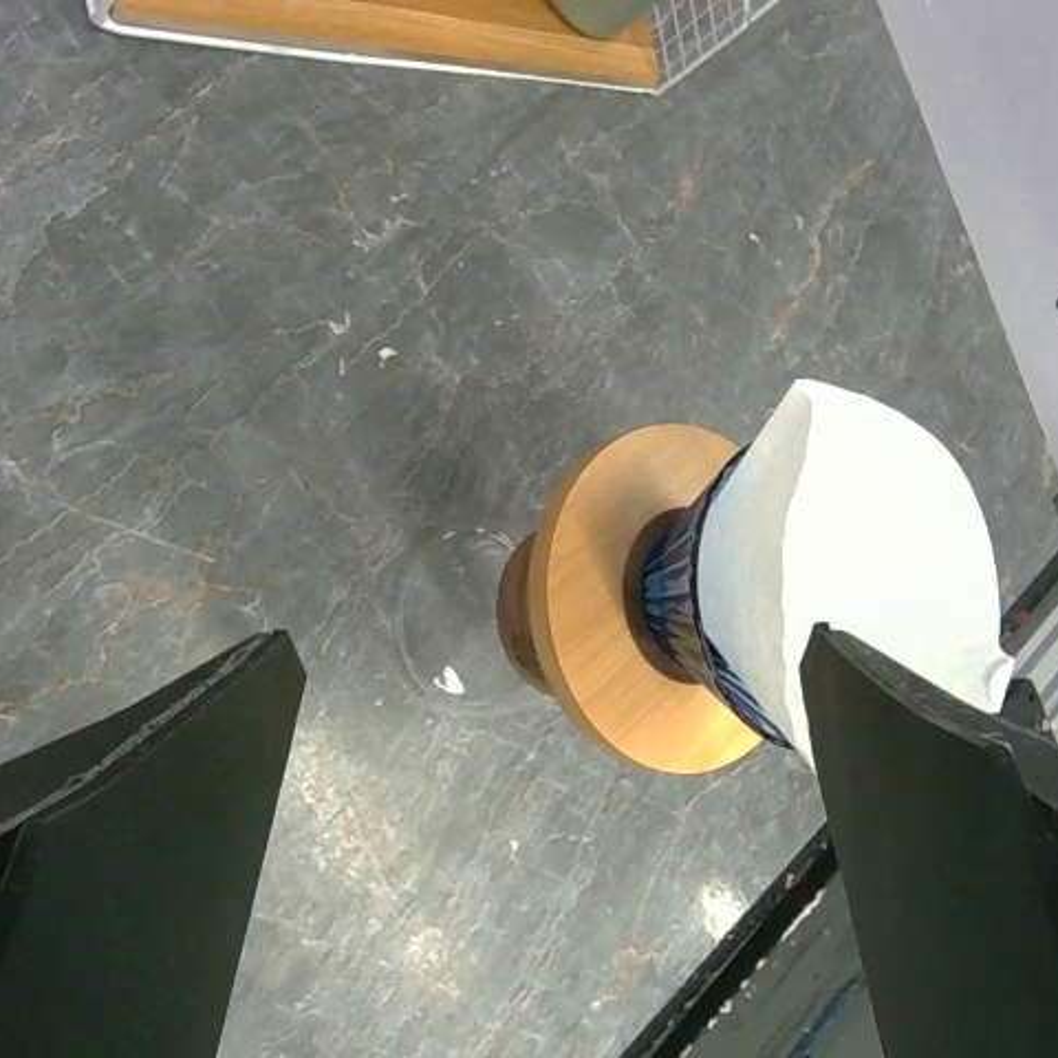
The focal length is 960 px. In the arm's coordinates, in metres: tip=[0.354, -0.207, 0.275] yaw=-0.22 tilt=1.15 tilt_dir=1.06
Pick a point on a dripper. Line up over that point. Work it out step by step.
Dripper: pixel (675, 600)
Spot straight below the gripper: (179, 682)
Error right in the image ≈ 0.100 m
Error up in the image ≈ 0.021 m
Image right, in the arm's axes = (cos(yaw), sin(yaw)) = (cos(-0.22), sin(-0.22)) = (0.976, -0.218)
Image up, in the arm's axes = (-sin(yaw), cos(yaw)) = (0.218, 0.976)
Move = error right * image right + error up * image up = 0.100 * (0.976, -0.218) + 0.021 * (0.218, 0.976) = (0.102, -0.001) m
Goal = tip + move = (0.354, -0.207) + (0.102, -0.001) = (0.456, -0.208) m
Distance to move = sqrt(0.102^2 + (-0.001)^2) = 0.102 m
Already lined up (within 0.02 m)? 0.102 >= 0.02, so no
